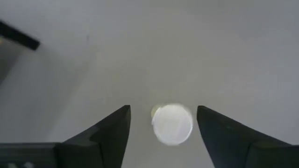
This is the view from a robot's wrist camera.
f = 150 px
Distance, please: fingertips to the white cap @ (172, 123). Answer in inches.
0.4 inches
